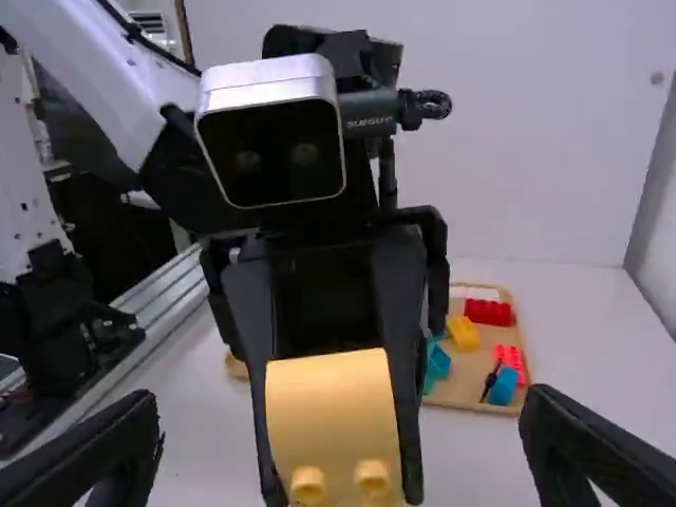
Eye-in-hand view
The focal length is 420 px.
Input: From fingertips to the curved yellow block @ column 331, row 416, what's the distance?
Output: That's about 0.8 cm.
